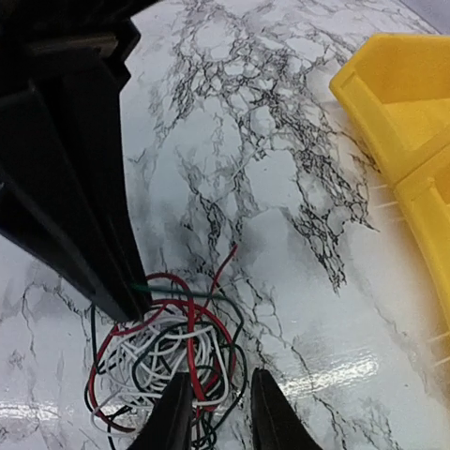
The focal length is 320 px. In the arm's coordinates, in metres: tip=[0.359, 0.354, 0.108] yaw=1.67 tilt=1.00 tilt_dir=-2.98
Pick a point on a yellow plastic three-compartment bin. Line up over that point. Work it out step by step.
Yellow plastic three-compartment bin: pixel (436, 103)
Going straight down, the gripper lands at: (236, 392)
Error right in the image ≈ 0.222 m
Error up in the image ≈ 0.242 m
Image right, in the arm's axes = (cos(yaw), sin(yaw)) = (cos(1.67), sin(1.67)) = (-0.099, 0.995)
Image up, in the arm's axes = (-sin(yaw), cos(yaw)) = (-0.995, -0.099)
Move = error right * image right + error up * image up = 0.222 * (-0.099, 0.995) + 0.242 * (-0.995, -0.099) = (-0.263, 0.197) m
New position = tip + move = (0.359, 0.354) + (-0.263, 0.197) = (0.096, 0.551) m
Length of the move = sqrt((-0.263)^2 + 0.197^2) = 0.329 m
Lined up already (within 0.02 m)? 0.329 >= 0.02, so no
